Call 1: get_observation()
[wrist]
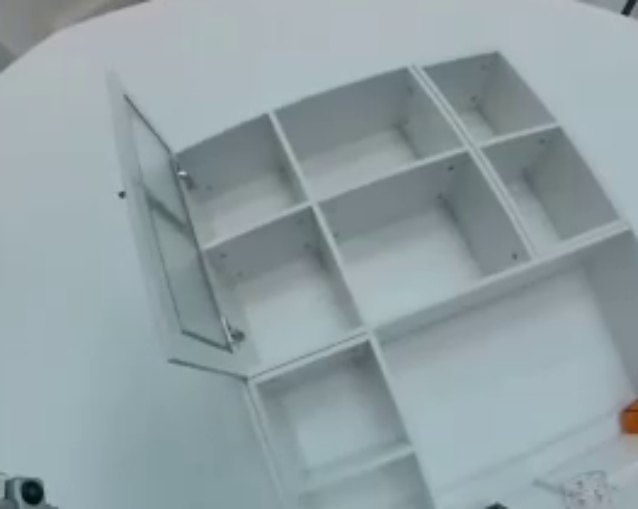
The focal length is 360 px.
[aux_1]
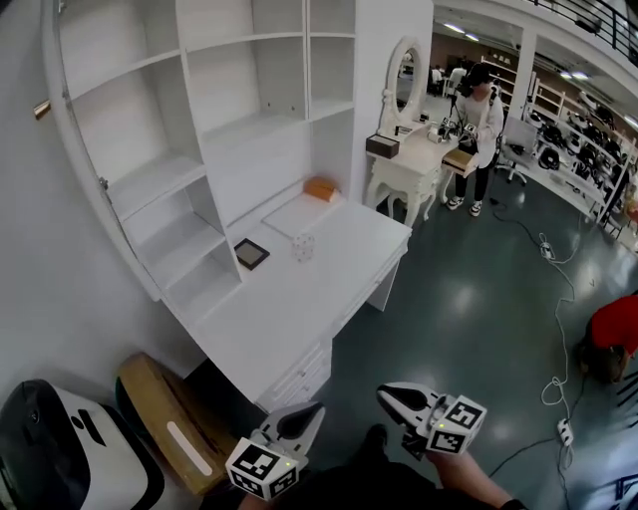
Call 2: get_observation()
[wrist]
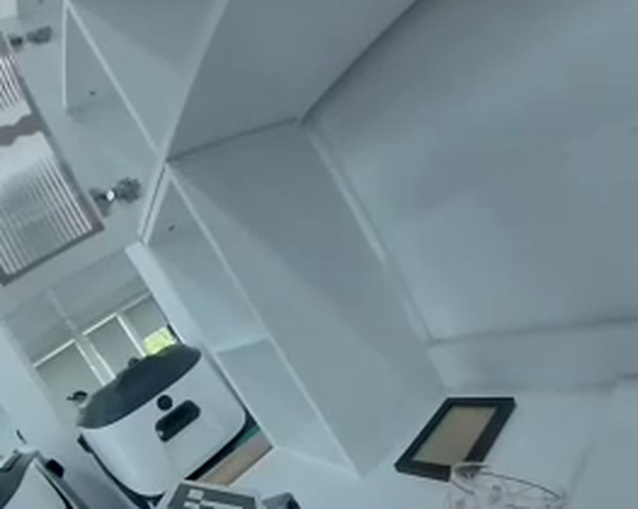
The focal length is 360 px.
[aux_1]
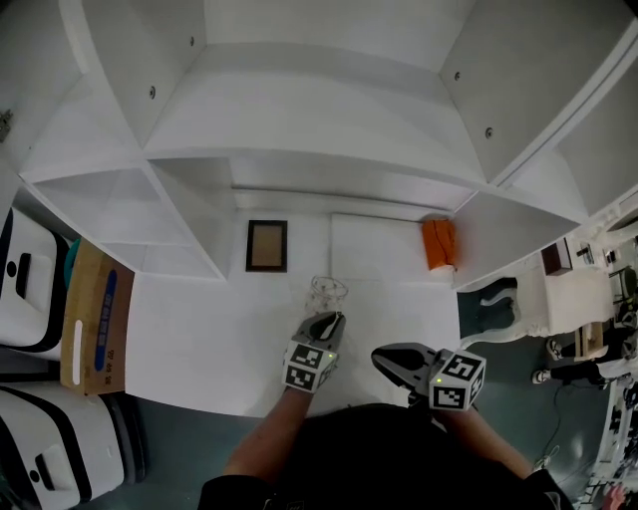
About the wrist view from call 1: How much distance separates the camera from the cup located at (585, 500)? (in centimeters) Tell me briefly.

The cup located at (585, 500) appears at a camera distance of 45.4 centimetres.

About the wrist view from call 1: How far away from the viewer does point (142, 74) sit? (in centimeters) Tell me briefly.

The camera sees point (142, 74) at a depth of 152.8 centimetres.

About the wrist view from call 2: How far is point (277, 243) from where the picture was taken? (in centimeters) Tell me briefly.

Measured from the camera, point (277, 243) is 49.4 centimetres away.

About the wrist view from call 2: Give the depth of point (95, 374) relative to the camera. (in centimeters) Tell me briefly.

Seen from the camera, point (95, 374) lies at a depth of 490.6 centimetres.

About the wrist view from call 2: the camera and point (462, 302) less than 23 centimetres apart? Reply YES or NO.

NO

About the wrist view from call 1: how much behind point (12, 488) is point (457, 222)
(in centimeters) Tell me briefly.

Behind point (12, 488), at a greater camera distance, sits point (457, 222), by 90.9 centimetres.

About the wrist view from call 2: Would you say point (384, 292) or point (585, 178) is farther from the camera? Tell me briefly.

From the camera's viewpoint, the farther of point (384, 292) and point (585, 178) is point (384, 292).

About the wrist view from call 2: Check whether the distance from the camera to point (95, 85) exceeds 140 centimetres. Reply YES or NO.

NO

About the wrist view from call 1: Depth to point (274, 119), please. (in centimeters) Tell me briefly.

The z-distance from the camera to point (274, 119) is 97.8 centimetres.

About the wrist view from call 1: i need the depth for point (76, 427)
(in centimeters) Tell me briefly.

The z-distance from the camera to point (76, 427) is 94.1 centimetres.

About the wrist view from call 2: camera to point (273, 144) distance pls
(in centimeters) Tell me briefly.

Measured from the camera, point (273, 144) is 53.8 centimetres away.

